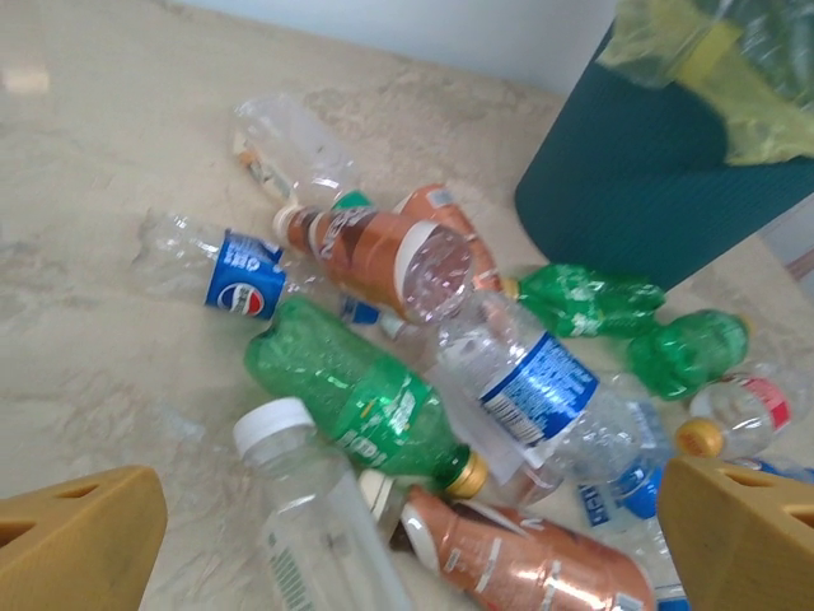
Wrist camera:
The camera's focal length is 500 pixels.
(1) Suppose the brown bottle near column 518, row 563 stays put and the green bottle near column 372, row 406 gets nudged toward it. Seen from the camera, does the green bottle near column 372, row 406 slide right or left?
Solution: Right.
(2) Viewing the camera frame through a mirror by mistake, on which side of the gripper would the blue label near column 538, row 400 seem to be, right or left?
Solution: Left.
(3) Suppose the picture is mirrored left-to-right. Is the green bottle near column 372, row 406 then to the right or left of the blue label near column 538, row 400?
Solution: Right.
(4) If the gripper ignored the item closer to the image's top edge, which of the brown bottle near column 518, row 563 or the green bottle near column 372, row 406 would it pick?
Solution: The brown bottle.
